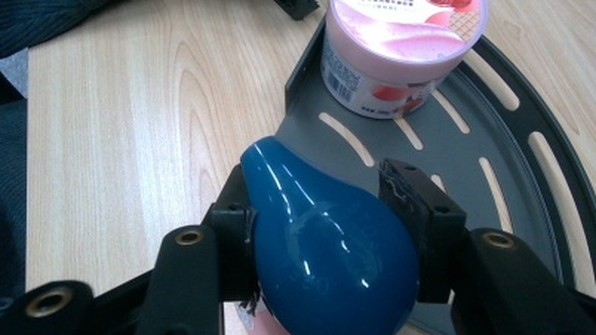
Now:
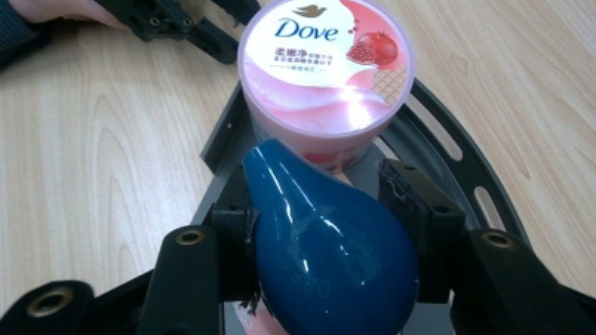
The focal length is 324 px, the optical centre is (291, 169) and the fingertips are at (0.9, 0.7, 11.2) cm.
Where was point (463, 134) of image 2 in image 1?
[523, 82]
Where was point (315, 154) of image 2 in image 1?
[388, 88]
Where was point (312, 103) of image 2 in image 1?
[395, 35]
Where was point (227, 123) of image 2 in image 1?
[304, 66]
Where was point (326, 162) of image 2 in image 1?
[395, 99]
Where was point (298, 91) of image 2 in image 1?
[383, 25]
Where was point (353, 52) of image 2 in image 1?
out of view
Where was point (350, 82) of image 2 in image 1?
[429, 20]
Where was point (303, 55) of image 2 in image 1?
out of view
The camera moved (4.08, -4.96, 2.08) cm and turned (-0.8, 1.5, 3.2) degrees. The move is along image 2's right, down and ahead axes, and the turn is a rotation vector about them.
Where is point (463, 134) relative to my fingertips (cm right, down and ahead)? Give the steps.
In image 1: (523, 82)
Lens distortion: small
Without the rotation = (523, 82) rotated by (0.8, -1.5, -3.2) degrees = (506, 66)
Shift in y = 66 - 134 = -68 px
Pixels from centre = 66 - 169 = -103 px
Depth = (focal length * move down - pixels from centre * move ahead) / shift = (324 * (-4.96) - (-103) * 2.08) / (-68) = (-1607.04 - (-214.24)) / (-68) = -1392.8 / (-68) = 20.5 cm
Right of the camera = (x - centre x) * depth / focal length = (463 - 291) * 20.5 / 324 = 10.9 cm
Down from the camera = (y - centre y) * depth / focal length = (134 - 169) * 20.5 / 324 = -2.2 cm
From the fingertips = (right, down, depth) - fingertips = (10.9, -2.2, 20.5) - (0.9, 0.7, 11.2) = (10.0, -2.9, 9.3) cm
Would closing now pinch that exact spot? no
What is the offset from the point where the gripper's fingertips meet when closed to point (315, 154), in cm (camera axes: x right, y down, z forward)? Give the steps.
In image 1: (388, 88)
Lens distortion: small
Without the rotation = (388, 88) rotated by (0.8, -1.5, -3.2) degrees = (374, 79)
Shift in y = 79 - 154 = -75 px
Pixels from centre = 79 - 169 = -90 px
Depth = (focal length * move down - pixels from centre * move ahead) / shift = (324 * (-4.96) - (-90) * 2.08) / (-75) = (-1607.04 - (-187.2)) / (-75) = -1419.84 / (-75) = 18.9 cm
Right of the camera = (x - centre x) * depth / focal length = (315 - 291) * 18.9 / 324 = 1.4 cm
Down from the camera = (y - centre y) * depth / focal length = (154 - 169) * 18.9 / 324 = -0.9 cm
From the fingertips = (right, down, depth) - fingertips = (1.4, -0.9, 18.9) - (0.9, 0.7, 11.2) = (0.5, -1.6, 7.7) cm
Would closing now pinch that exact spot? no
